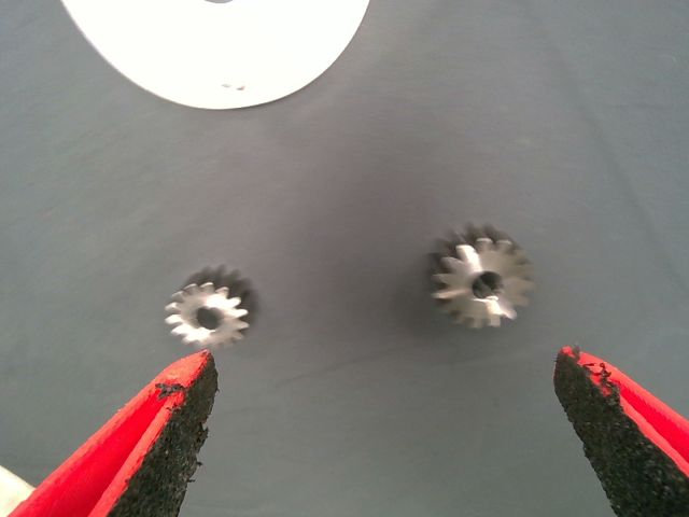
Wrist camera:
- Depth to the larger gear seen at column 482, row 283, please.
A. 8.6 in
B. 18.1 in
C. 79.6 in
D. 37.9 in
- A
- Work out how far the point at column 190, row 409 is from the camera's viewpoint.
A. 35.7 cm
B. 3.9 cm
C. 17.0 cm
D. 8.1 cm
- D
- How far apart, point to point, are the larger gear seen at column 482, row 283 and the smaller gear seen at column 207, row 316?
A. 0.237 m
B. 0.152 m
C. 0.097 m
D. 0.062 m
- B
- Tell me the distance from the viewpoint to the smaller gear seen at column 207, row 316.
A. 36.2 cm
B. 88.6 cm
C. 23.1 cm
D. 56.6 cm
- C
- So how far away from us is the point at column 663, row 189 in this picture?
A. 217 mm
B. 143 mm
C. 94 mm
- A
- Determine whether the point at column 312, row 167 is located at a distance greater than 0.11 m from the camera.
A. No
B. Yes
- B
